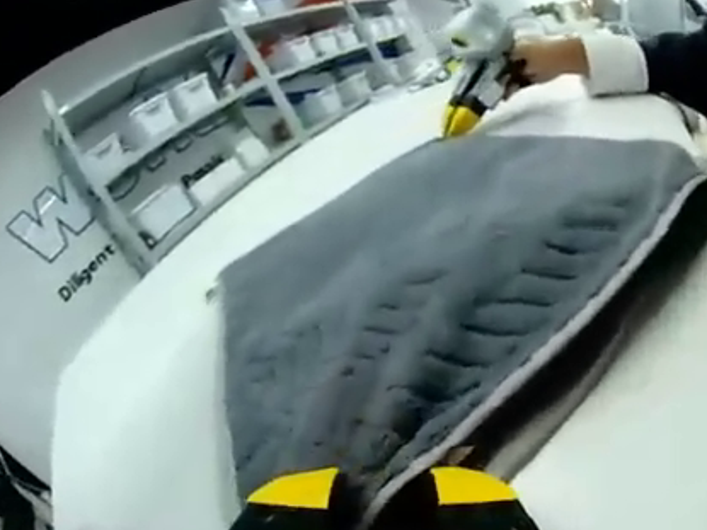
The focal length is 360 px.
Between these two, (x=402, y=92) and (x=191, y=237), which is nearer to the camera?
(x=191, y=237)

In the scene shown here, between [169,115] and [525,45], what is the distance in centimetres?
220.2

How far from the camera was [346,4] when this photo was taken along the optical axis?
307.1cm

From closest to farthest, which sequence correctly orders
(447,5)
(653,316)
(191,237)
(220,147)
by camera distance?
(653,316), (191,237), (220,147), (447,5)

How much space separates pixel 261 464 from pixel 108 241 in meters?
2.707

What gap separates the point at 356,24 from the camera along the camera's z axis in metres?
3.227

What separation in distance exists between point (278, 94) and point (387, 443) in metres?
2.819

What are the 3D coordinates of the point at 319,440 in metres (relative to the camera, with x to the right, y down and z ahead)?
(-0.015, 0.071, 0.135)

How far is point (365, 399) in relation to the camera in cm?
14.0

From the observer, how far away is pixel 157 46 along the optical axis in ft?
7.852

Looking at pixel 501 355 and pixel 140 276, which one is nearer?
pixel 501 355

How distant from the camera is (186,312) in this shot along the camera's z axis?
432 mm

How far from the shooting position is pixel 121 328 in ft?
2.079

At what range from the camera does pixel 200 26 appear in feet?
8.790

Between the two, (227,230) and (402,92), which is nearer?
(227,230)

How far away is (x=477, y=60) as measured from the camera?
0.403m

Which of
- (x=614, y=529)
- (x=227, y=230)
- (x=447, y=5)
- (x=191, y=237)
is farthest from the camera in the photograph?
(x=447, y=5)

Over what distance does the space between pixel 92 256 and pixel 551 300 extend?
277.9 cm

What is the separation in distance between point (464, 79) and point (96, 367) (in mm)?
769

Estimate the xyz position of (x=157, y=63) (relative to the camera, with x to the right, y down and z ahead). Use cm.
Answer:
(-135.4, -142.4, 194.2)

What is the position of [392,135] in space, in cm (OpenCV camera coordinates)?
(7.2, -25.1, 66.3)

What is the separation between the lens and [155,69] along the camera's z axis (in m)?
2.008

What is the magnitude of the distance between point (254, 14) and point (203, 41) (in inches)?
24.03
